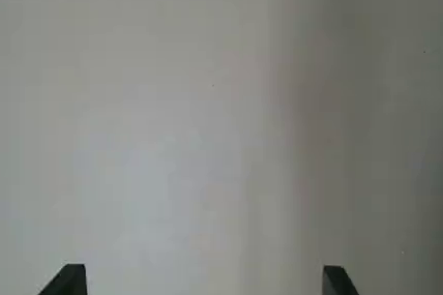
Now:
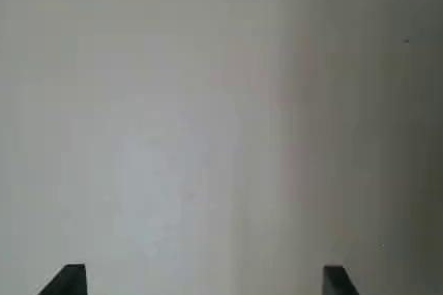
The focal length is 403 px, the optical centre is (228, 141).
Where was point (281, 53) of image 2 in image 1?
[297, 63]
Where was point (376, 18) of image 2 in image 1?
[393, 29]
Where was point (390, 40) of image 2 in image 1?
[408, 52]
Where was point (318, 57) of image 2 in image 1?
[335, 68]
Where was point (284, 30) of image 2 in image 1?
[300, 40]
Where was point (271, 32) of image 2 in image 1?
[288, 42]
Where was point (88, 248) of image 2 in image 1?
[99, 260]
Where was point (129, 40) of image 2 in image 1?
[145, 49]
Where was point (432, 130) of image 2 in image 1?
out of view
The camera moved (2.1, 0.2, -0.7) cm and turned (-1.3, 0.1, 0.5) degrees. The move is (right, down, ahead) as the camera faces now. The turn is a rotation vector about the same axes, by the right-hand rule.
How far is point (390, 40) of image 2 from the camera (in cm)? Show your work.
In image 1: (408, 52)
Lens distortion: small
Corrected for the turn = (408, 52) rotated by (1.3, -0.1, -0.5) degrees = (407, 41)
Parallax in x = 407 - 390 = 17 px
Pixels from centre = 407 - 228 = 179 px
Depth = (focal length · move right - pixels from centre · move ahead) / parallax = (403 · 2.1 - 179 · (-0.7)) / 17 = (846.3 - (-125.3)) / 17 = 971.6 / 17 = 57.2 cm
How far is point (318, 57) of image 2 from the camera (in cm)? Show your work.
In image 1: (335, 68)
Lens distortion: small
Corrected for the turn = (335, 68) rotated by (1.3, -0.1, -0.5) degrees = (334, 58)
Parallax in x = 334 - 318 = 16 px
Pixels from centre = 334 - 228 = 106 px
Depth = (focal length · move right - pixels from centre · move ahead) / parallax = (403 · 2.1 - 106 · (-0.7)) / 16 = (846.3 - (-74.2)) / 16 = 920.5 / 16 = 57.5 cm
